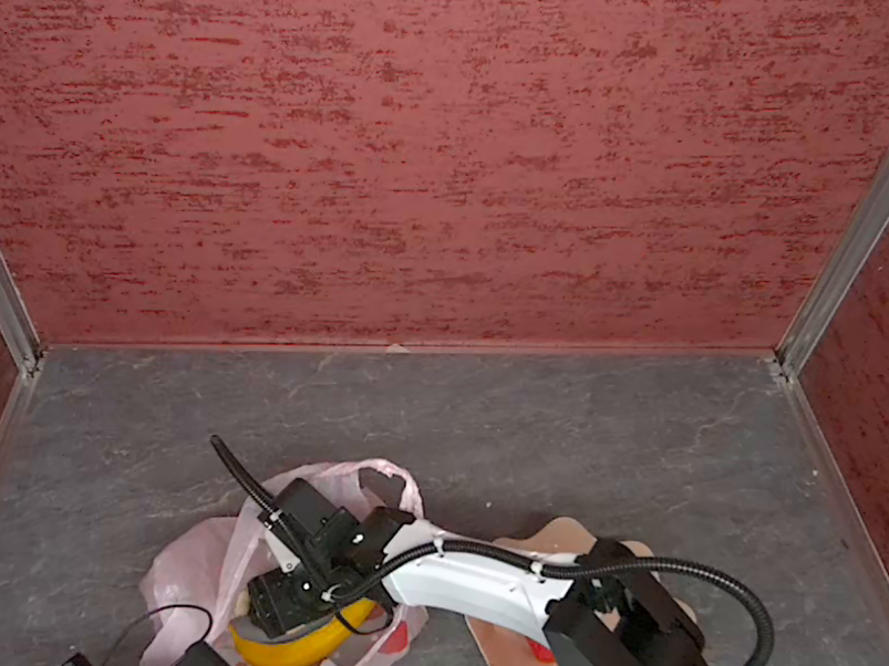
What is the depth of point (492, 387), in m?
1.200
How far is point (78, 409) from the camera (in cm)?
116.8
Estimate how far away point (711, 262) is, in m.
1.144
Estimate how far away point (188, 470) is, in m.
1.098
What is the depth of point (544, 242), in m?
1.112
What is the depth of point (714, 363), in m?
1.232
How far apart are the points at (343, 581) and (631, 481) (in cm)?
54.4
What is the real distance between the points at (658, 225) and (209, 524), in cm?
71.4
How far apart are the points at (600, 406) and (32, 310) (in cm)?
86.8
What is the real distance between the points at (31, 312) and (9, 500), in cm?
31.9
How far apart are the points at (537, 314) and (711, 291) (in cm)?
25.5
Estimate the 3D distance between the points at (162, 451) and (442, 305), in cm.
46.0
